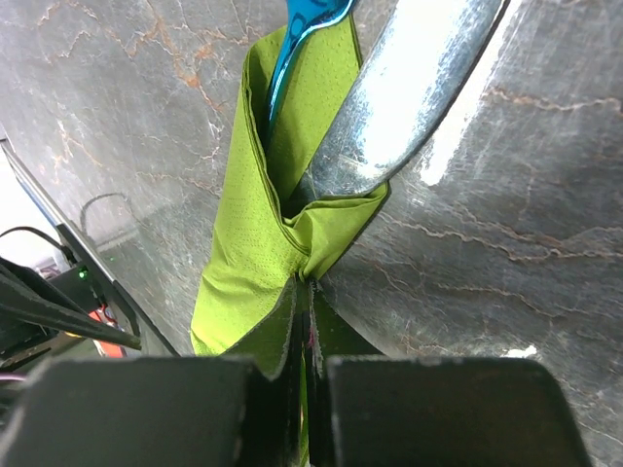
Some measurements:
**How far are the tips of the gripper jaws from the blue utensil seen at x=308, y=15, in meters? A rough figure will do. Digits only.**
0.09

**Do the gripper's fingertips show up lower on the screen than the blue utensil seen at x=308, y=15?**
yes

